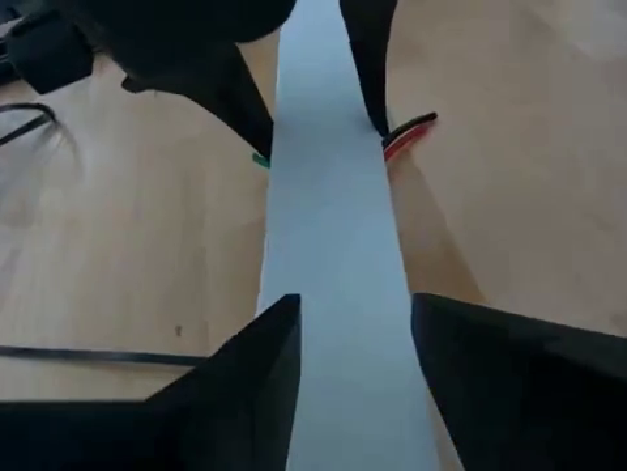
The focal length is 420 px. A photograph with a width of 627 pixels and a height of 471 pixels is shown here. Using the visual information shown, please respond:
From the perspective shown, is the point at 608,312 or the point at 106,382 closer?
the point at 608,312

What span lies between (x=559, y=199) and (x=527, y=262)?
0.041 meters

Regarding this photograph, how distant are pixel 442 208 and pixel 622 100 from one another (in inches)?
4.89

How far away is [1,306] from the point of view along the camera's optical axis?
9.87 inches

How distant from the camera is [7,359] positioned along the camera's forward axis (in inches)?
8.90

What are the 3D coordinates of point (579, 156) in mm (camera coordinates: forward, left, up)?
(215, -138, 41)

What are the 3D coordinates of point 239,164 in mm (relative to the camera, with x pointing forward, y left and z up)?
(276, 48, 46)

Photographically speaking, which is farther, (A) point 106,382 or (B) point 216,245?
(B) point 216,245

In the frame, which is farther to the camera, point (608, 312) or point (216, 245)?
point (216, 245)

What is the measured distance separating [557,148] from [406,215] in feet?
0.292

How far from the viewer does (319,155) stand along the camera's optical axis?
0.177 meters

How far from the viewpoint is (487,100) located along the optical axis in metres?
0.257

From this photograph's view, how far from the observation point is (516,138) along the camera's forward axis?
0.233m

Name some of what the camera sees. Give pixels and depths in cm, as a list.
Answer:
- ziptie [75, 353]: 21.7 cm

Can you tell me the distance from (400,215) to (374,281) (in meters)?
0.092

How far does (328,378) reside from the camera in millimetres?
118

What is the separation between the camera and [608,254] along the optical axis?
180 millimetres

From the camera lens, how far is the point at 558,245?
0.618 feet
